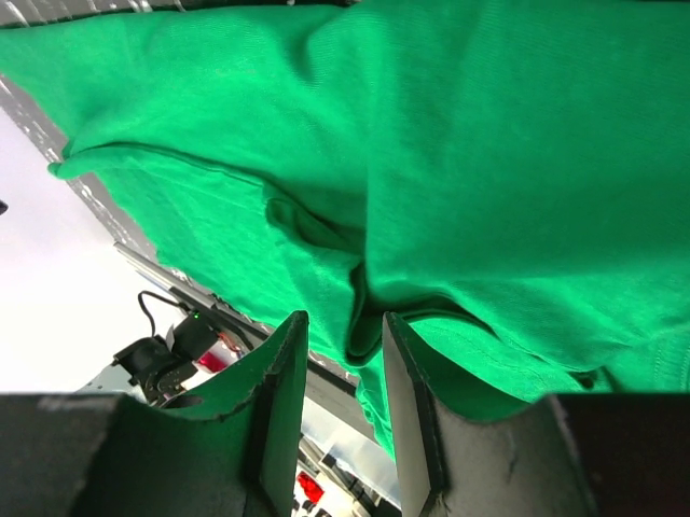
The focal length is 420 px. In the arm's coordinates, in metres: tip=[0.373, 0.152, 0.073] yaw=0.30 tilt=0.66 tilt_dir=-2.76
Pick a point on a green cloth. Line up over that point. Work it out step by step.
Green cloth: at (464, 166)
Where the gripper would land: (386, 270)
Gap right in the picture ≈ 0.013 m
Gap up in the picture ≈ 0.044 m
Picture right, in the arm's axes = (cos(yaw), sin(yaw)) = (cos(0.30), sin(0.30)) = (0.955, 0.296)
Picture up, in the arm's axes = (-sin(yaw), cos(yaw)) = (-0.296, 0.955)
Move = gap right * picture right + gap up * picture up = 0.013 * (0.955, 0.296) + 0.044 * (-0.296, 0.955) = (-0.001, 0.046) m
Target = tip + move = (0.373, 0.152) + (-0.001, 0.046) = (0.372, 0.198) m
Length of the move = sqrt((-0.001)^2 + 0.046^2) = 0.046 m
Lined up before the move (within 0.02 m)? 0.046 >= 0.02, so no
